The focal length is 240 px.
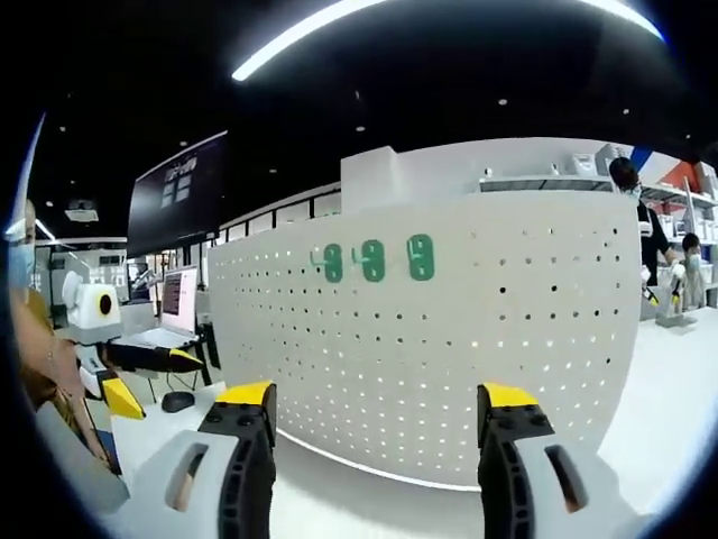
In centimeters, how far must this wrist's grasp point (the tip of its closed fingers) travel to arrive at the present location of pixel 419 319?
11.1

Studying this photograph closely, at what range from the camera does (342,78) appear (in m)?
1.719

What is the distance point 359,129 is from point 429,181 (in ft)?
3.546

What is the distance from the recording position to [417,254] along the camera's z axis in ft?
0.750

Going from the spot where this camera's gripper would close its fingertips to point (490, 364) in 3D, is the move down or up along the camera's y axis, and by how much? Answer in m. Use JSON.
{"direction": "down", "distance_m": 0.031}

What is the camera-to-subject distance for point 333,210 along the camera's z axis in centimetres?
386.4

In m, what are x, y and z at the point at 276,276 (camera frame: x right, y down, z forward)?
(-0.137, 0.001, 0.324)

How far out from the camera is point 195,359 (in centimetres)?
21.3

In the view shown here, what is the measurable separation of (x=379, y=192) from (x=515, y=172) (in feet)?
5.489

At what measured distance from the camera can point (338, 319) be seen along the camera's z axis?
27.7cm

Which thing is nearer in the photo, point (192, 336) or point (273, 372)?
point (273, 372)

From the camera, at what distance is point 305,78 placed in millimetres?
1665

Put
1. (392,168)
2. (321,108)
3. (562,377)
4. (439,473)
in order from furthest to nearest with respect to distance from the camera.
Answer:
(392,168)
(321,108)
(439,473)
(562,377)

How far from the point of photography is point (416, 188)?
107.52 inches

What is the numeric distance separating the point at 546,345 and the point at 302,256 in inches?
11.75

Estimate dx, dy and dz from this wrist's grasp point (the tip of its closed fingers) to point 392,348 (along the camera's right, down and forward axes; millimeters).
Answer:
(11, 23, 120)

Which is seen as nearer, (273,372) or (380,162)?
(273,372)

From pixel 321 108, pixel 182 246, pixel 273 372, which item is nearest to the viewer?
pixel 273 372

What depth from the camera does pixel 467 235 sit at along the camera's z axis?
206mm

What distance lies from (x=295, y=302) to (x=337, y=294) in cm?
7.2

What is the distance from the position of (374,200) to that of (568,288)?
2815 mm

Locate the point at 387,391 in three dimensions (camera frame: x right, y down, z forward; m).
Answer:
(0.019, 0.134, 0.253)

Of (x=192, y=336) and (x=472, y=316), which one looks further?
(x=192, y=336)

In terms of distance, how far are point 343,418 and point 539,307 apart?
10.98 inches

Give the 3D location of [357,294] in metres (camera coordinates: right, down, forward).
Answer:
(-0.016, 0.021, 0.263)

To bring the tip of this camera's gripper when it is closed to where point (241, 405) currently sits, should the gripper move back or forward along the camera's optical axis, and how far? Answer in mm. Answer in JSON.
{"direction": "back", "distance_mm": 56}

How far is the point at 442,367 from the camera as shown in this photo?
22.3cm
